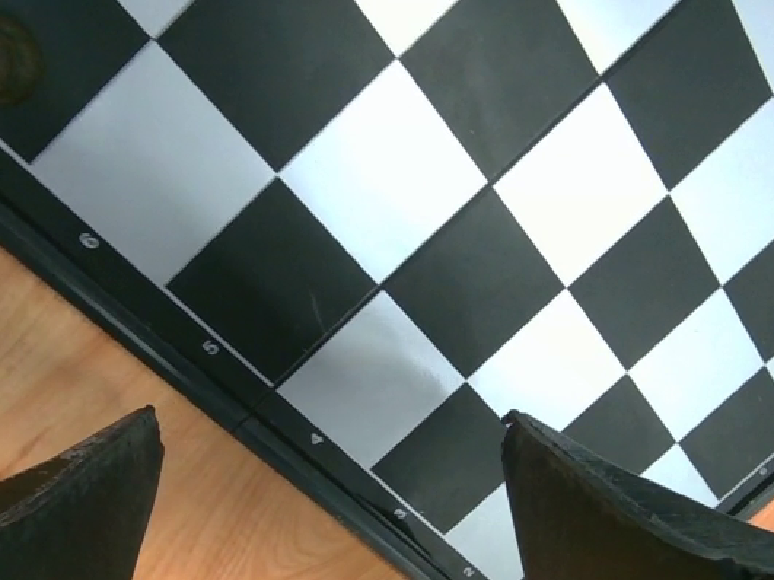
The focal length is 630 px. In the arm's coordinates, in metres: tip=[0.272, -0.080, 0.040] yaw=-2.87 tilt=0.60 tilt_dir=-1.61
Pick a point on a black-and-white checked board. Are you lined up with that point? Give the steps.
Black-and-white checked board: pixel (564, 206)
Going straight down, the gripper lands at: (323, 405)
Offset right in the picture: about 0.061 m
Offset up in the picture: about 0.050 m
Picture right, in the arm's axes = (cos(yaw), sin(yaw)) = (cos(-2.87), sin(-2.87)) = (-0.963, -0.268)
Picture up, in the arm's axes = (-sin(yaw), cos(yaw)) = (0.268, -0.963)
Move = offset right * picture right + offset up * picture up = 0.061 * (-0.963, -0.268) + 0.050 * (0.268, -0.963) = (-0.045, -0.064) m
Target = tip + move = (0.272, -0.080) + (-0.045, -0.064) = (0.227, -0.144) m
Distance to move = sqrt((-0.045)^2 + (-0.064)^2) = 0.078 m
Lined up (within 0.02 m)? 0.078 >= 0.02, so no
